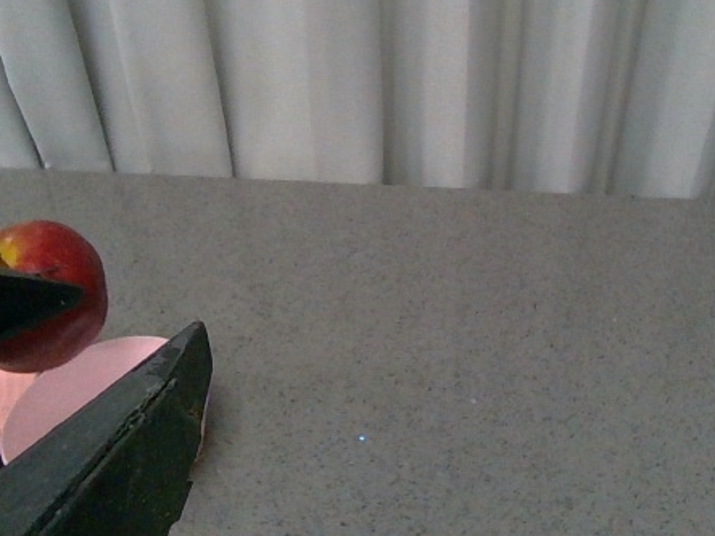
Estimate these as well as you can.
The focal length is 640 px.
The gap from the gripper tips to the plate at (70, 387) is around 0.426 metres.
The depth of the apple is 0.332 metres.
Compared with the jaws, the apple is off to the left.
